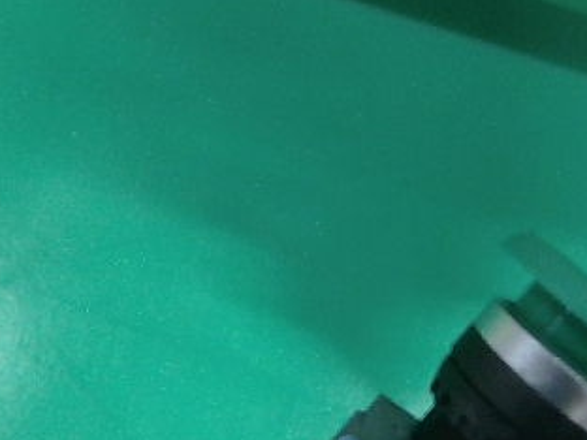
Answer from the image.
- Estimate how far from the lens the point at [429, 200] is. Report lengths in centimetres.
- 20.3 centimeters
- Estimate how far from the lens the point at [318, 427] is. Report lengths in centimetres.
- 21.5 centimeters
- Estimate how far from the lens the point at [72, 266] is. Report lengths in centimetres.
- 22.6 centimeters
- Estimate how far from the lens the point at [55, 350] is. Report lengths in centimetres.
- 23.0 centimeters
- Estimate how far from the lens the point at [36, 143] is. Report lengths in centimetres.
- 22.5 centimeters
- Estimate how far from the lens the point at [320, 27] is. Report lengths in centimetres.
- 20.5 centimeters
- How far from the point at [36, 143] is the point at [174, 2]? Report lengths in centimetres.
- 5.0 centimeters
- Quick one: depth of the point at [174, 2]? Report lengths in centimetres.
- 21.2 centimeters
